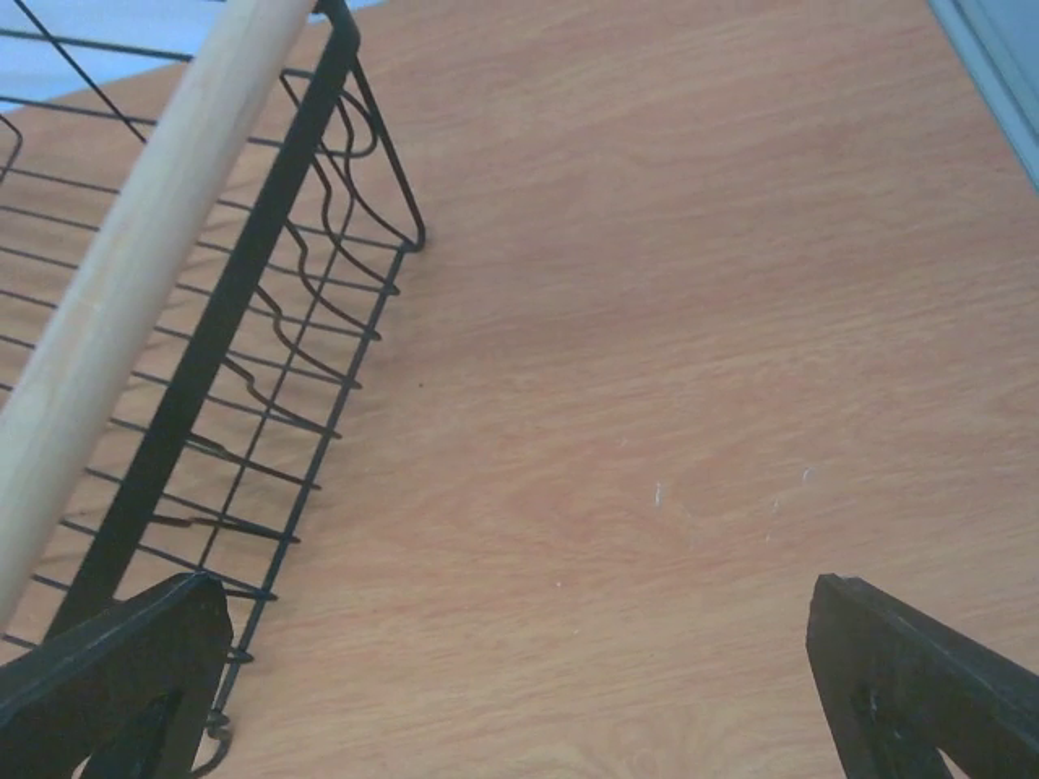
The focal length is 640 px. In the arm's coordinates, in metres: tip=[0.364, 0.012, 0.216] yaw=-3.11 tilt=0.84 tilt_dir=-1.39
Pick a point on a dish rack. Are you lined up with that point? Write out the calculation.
Dish rack: at (200, 479)
Spot straight below the gripper: (598, 628)
Offset right in the picture ≈ -0.206 m
Offset up in the picture ≈ 0.074 m
Picture right, in the arm's axes = (cos(yaw), sin(yaw)) = (cos(-3.11), sin(-3.11)) = (-1.000, -0.032)
Picture up, in the arm's axes = (-sin(yaw), cos(yaw)) = (0.032, -1.000)
Move = offset right × picture right + offset up × picture up = -0.206 × (-1.000, -0.032) + 0.074 × (0.032, -1.000) = (0.208, -0.067) m
New position = tip + move = (0.364, 0.012) + (0.208, -0.067) = (0.572, -0.055) m
Distance to move = √(0.208² + (-0.067)²) = 0.219 m
Lined up (within 0.02 m)? 0.219 ≥ 0.02, so no
